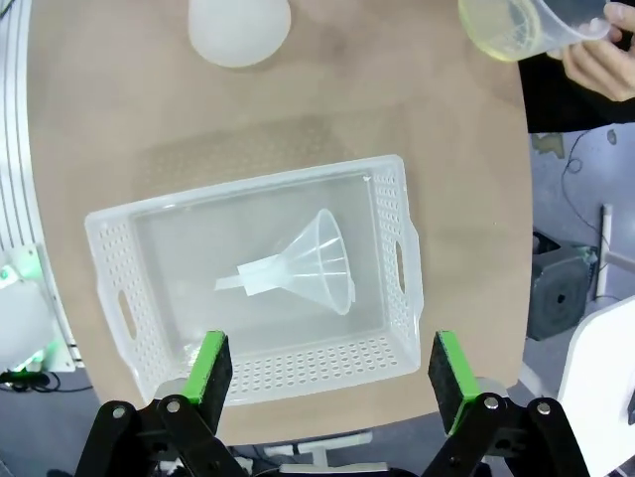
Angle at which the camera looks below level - 77 degrees
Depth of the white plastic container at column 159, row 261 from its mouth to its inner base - 76 millimeters
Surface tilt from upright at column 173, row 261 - 89 degrees
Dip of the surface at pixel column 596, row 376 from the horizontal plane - 1 degree
